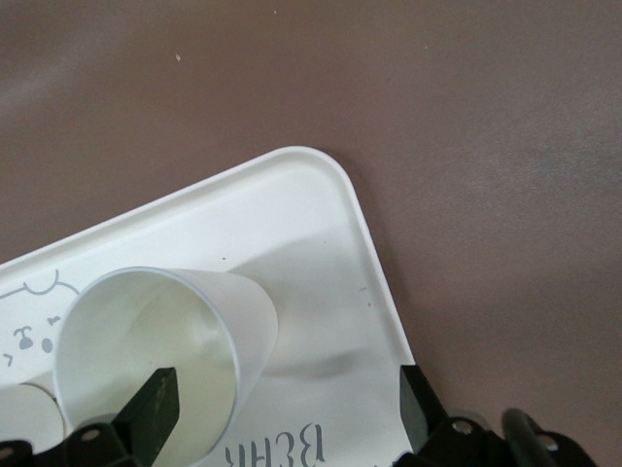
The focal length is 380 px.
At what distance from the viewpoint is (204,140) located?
22.4 cm

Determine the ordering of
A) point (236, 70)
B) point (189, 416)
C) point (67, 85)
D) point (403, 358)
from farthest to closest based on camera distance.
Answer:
1. point (67, 85)
2. point (236, 70)
3. point (403, 358)
4. point (189, 416)

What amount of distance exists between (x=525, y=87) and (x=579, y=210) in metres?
0.07

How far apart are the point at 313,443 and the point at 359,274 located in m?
0.10

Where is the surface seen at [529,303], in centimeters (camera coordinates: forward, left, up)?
(18.9, -10.9, -3.4)

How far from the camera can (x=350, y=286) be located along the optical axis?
0.669ft

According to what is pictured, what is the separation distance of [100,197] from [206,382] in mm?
134

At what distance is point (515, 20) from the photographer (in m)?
0.19

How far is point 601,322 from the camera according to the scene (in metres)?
0.18

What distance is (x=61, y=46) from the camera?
243mm

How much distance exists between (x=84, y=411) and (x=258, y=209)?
0.12 m

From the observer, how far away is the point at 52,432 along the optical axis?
23.8cm

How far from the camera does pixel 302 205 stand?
209mm

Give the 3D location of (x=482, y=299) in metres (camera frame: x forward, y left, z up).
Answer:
(0.194, -0.087, -0.033)

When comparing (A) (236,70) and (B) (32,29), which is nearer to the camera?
(A) (236,70)

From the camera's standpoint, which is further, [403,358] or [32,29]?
[32,29]

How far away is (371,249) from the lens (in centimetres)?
19.6

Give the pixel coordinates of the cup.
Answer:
(156, 365)
